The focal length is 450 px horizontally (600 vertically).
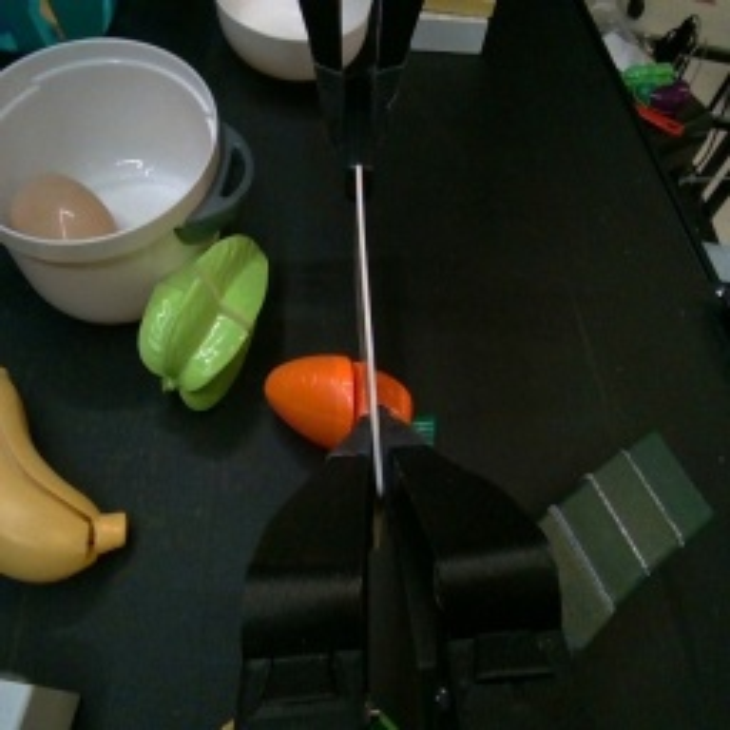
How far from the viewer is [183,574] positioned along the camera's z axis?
194 mm

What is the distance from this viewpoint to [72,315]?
22.4 centimetres

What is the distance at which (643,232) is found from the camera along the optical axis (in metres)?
0.33

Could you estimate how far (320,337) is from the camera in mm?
253

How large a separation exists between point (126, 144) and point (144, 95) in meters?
0.03

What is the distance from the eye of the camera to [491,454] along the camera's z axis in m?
0.24

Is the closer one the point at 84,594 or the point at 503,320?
the point at 84,594

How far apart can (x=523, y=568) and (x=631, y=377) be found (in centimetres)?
24.3

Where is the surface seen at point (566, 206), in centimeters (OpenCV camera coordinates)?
(14.9, -9.1, 33.2)

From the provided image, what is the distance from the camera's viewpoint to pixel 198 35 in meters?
0.36

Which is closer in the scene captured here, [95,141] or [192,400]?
[192,400]

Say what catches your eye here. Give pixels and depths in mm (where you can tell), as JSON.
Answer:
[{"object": "orange carrot", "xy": [337, 394]}, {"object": "white bowl", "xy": [272, 47], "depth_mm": 321}, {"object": "thin knife blade", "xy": [363, 315]}, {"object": "green star fruit", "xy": [195, 315], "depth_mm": 198}, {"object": "banana", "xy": [44, 514], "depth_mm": 174}, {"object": "egg", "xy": [69, 209], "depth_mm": 218}]

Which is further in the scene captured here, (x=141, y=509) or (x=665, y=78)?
(x=665, y=78)

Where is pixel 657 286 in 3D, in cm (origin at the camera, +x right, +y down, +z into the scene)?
(20.3, -4.3, 30.9)

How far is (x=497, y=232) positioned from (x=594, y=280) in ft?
0.23

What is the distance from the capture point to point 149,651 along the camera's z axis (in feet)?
0.59

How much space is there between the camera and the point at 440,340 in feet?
0.87

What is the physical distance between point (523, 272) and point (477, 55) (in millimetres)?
201
